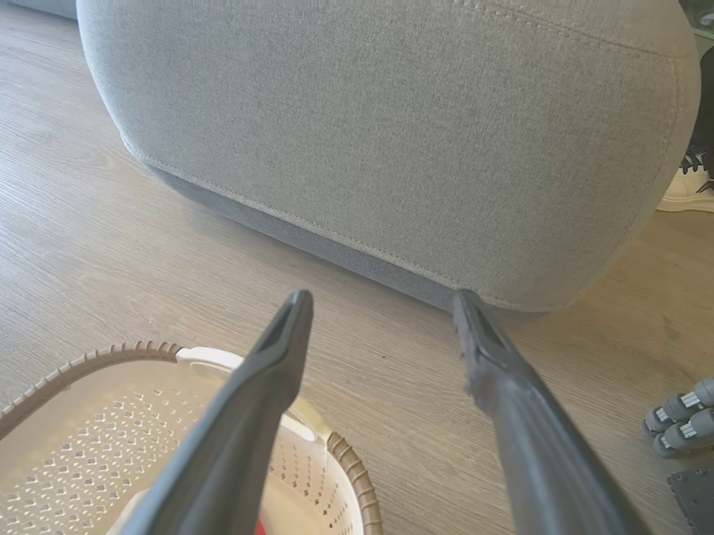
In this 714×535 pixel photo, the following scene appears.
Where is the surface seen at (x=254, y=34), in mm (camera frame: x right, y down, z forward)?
(-77, -175, 275)

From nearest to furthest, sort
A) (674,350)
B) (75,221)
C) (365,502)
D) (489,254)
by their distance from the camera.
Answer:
(365,502), (489,254), (674,350), (75,221)

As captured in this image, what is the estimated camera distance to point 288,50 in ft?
0.88

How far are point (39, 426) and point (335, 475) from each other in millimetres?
184

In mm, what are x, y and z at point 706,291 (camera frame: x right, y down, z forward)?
(565, 41, 529)

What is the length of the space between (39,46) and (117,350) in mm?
1056

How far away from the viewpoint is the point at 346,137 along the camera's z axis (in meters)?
0.29

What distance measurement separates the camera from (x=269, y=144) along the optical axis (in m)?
0.33

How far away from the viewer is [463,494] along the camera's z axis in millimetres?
336

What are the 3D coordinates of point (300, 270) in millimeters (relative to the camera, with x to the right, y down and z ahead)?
(-76, 4, 501)

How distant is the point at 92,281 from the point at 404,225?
400 millimetres

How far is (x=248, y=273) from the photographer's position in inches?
19.44

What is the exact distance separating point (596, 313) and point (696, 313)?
0.570 feet

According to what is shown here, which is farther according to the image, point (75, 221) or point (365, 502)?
point (75, 221)

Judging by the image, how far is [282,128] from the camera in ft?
1.03

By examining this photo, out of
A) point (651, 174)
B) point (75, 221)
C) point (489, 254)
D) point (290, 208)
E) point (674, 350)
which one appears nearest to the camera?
point (651, 174)

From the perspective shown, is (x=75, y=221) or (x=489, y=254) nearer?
(x=489, y=254)

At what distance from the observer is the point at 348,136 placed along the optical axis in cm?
28.7

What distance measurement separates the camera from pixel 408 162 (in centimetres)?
27.6

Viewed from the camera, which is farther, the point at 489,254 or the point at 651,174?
the point at 489,254

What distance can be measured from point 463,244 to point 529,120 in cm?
11.3

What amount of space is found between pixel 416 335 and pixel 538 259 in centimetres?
19.7

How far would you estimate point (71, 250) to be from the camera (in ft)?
1.65
